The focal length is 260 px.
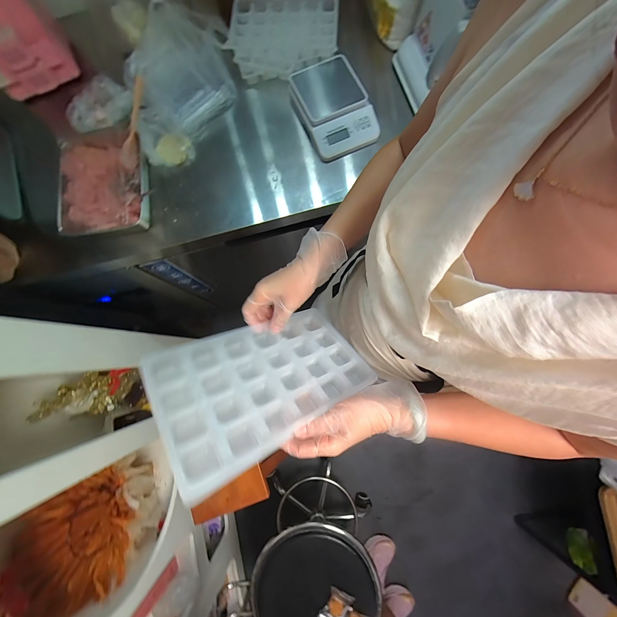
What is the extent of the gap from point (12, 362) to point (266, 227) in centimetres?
57.7

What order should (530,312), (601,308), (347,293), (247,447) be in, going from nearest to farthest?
(601,308), (530,312), (247,447), (347,293)

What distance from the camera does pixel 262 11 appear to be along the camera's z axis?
655mm

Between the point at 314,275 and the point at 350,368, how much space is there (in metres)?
0.144

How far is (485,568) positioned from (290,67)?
6.812 feet

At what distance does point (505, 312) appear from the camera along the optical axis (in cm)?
16.3

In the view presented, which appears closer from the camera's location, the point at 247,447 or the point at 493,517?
the point at 247,447

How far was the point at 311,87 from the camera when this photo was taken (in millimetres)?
652

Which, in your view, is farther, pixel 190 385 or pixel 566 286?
pixel 190 385

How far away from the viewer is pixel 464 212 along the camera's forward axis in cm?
18.5

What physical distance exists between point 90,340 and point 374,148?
2.881 ft

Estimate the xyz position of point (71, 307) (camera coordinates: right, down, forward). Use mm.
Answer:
(-735, -3, 812)

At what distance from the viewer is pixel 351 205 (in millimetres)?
360

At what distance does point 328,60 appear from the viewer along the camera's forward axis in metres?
0.660

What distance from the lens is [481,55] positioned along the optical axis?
177 millimetres

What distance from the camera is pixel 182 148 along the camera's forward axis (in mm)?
679

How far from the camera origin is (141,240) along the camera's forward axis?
2.144ft

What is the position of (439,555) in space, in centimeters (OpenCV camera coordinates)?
(60.8, 115.1, 121.8)

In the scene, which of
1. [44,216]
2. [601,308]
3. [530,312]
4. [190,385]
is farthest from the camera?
[44,216]

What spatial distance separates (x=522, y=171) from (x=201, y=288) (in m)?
0.979

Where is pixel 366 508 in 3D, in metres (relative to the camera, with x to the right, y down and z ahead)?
(0.266, 0.919, 1.203)

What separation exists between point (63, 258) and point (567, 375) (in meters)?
0.989

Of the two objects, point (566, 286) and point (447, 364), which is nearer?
point (566, 286)
